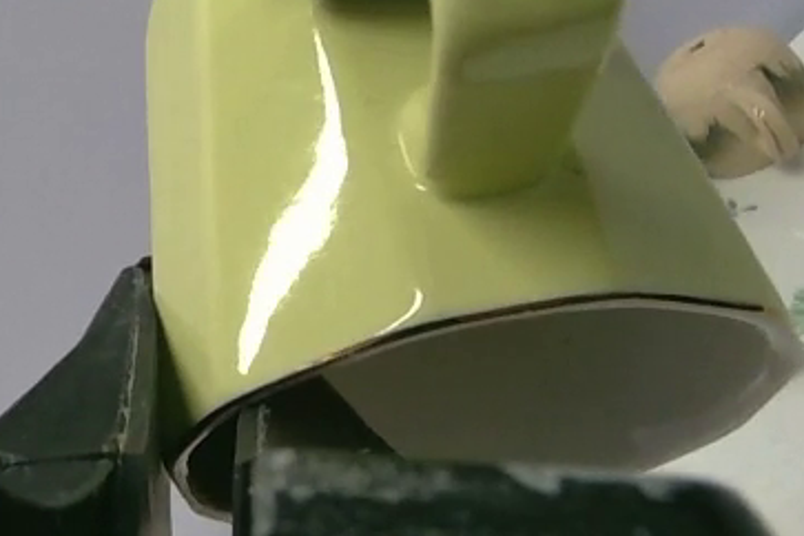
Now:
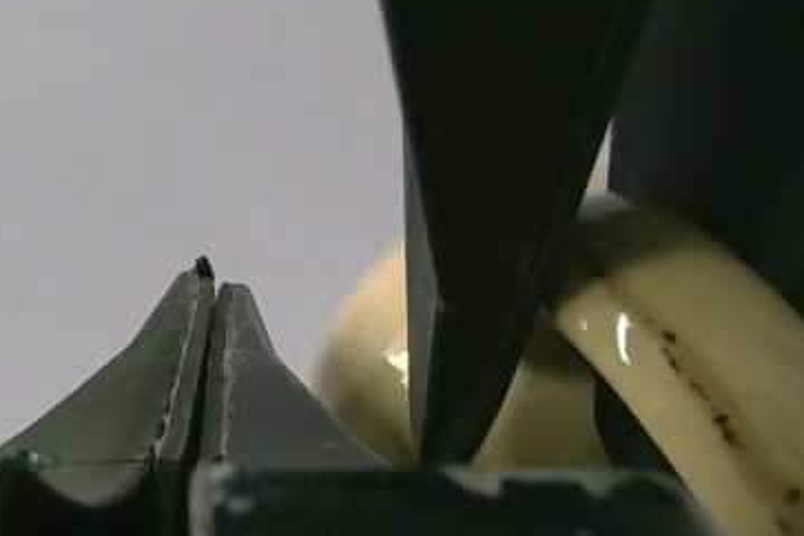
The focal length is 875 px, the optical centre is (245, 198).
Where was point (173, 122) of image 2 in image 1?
[43, 97]
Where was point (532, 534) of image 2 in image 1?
on the gripper
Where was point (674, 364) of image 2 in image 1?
moved
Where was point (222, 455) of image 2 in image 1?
on the gripper
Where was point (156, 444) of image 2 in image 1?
on the gripper
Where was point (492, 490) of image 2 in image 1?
on the gripper
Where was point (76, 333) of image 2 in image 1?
out of view
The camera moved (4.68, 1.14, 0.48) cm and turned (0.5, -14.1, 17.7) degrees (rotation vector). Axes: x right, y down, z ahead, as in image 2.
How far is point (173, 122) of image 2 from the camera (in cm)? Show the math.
Same point in image 1: (43, 97)
Lens distortion: small
Without the rotation = (43, 97) rotated by (-0.5, 14.1, -17.7) degrees = (239, 139)
Disparity in x = 239 - 173 = 66 px
Pixels from centre = 239 - 245 = -6 px
Depth = (focal length * move right - pixels from centre * move ahead) / disparity = (875 * 4.68 - (-6) * 0.48) / 66 = (4095 - (-2.88)) / 66 = 4097.88 / 66 = 62.1 cm
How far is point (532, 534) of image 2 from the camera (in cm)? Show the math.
Same point in image 1: it moves with the camera, so can't triangulate
Estimated depth ~ 3.2 cm
